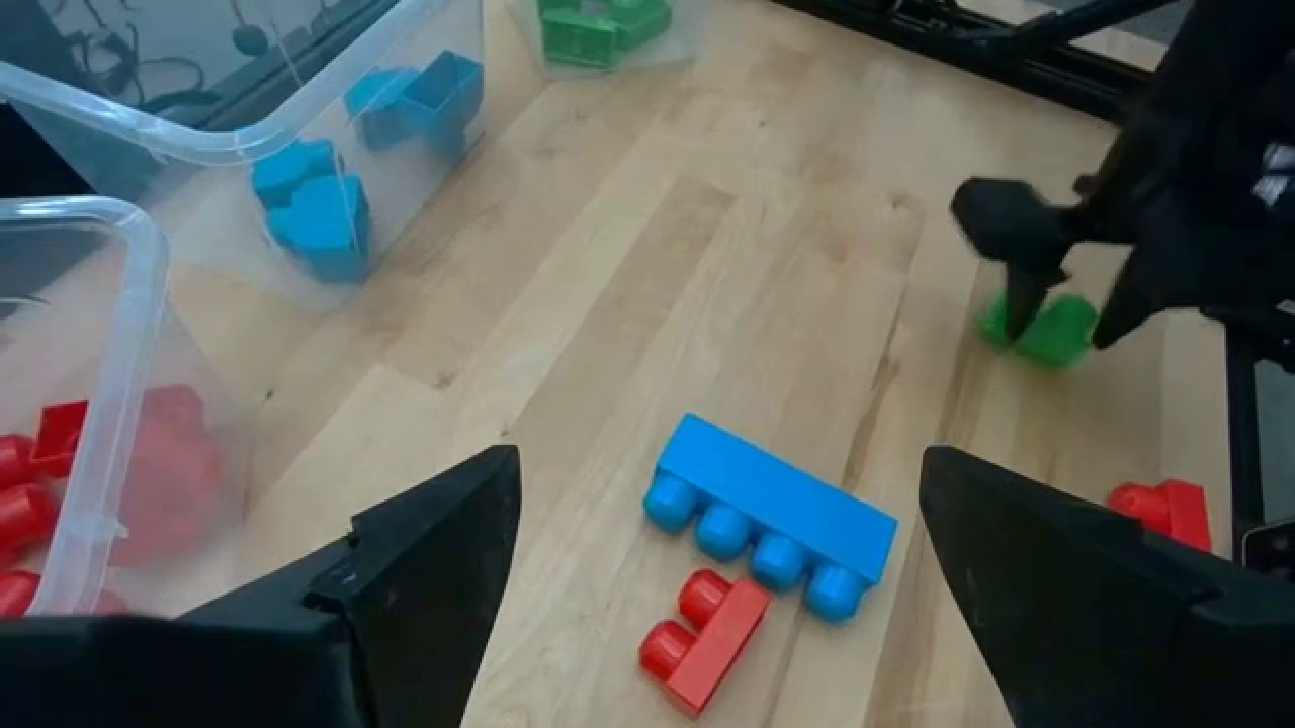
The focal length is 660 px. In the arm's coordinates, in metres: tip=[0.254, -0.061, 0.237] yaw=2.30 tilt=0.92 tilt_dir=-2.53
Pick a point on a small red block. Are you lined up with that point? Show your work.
Small red block: pixel (65, 415)
Where the gripper would land if lowered straight down: (597, 682)
Offset right in the picture ≈ -0.267 m
Offset up in the picture ≈ 0.110 m
Picture right, in the arm's axes = (cos(yaw), sin(yaw)) = (cos(2.30), sin(2.30)) = (-0.666, 0.746)
Picture up, in the arm's axes = (-sin(yaw), cos(yaw)) = (-0.746, -0.666)
Move = offset right · picture right + offset up · picture up = -0.267 · (-0.666, 0.746) + 0.110 · (-0.746, -0.666) = (0.096, -0.272) m
Target = tip + move = (0.254, -0.061) + (0.096, -0.272) = (0.350, -0.333) m
Length of the move = √(0.096² + (-0.272)²) = 0.288 m
Lined up (within 0.02 m)? 0.288 ≥ 0.02, so no
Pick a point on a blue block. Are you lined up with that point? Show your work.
Blue block: pixel (820, 534)
Where the gripper would land if lowered straight down: (597, 682)
Offset right in the picture ≈ 0.112 m
Offset up in the picture ≈ 0.068 m
Picture right, in the arm's axes = (cos(yaw), sin(yaw)) = (cos(2.30), sin(2.30)) = (-0.666, 0.746)
Picture up, in the arm's axes = (-sin(yaw), cos(yaw)) = (-0.746, -0.666)
Move = offset right · picture right + offset up · picture up = 0.112 · (-0.666, 0.746) + 0.068 · (-0.746, -0.666) = (-0.125, 0.038) m
Target = tip + move = (0.254, -0.061) + (-0.125, 0.038) = (0.129, -0.023) m
Length of the move = √((-0.125)² + 0.038²) = 0.131 m
Lined up (within 0.02 m)? 0.131 ≥ 0.02, so no
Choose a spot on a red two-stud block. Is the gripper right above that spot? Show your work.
Red two-stud block: pixel (684, 658)
Where the gripper would land if lowered straight down: (597, 682)
Offset right in the picture ≈ 0.039 m
Offset up in the picture ≈ 0.008 m
Picture right, in the arm's axes = (cos(yaw), sin(yaw)) = (cos(2.30), sin(2.30)) = (-0.666, 0.746)
Picture up, in the arm's axes = (-sin(yaw), cos(yaw)) = (-0.746, -0.666)
Move = offset right · picture right + offset up · picture up = 0.039 · (-0.666, 0.746) + 0.008 · (-0.746, -0.666) = (-0.032, 0.024) m
Target = tip + move = (0.254, -0.061) + (-0.032, 0.024) = (0.222, -0.037) m
Length of the move = √((-0.032)² + 0.024²) = 0.040 m
Lined up (within 0.02 m)? 0.040 ≥ 0.02, so no
